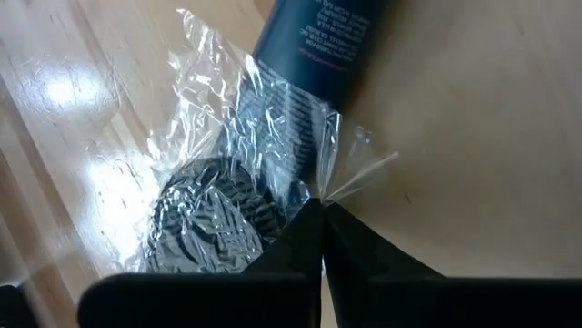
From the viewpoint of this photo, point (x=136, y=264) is 17.0 cm away.
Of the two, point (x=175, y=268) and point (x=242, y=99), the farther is point (x=175, y=268).
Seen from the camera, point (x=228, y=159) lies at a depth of 11.7 cm.
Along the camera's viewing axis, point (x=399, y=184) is 10.2 cm out.
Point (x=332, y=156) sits 10.3 cm from the camera.
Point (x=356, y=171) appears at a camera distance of 10.6 cm.
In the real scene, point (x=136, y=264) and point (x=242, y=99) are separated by 12.5 cm, point to point.
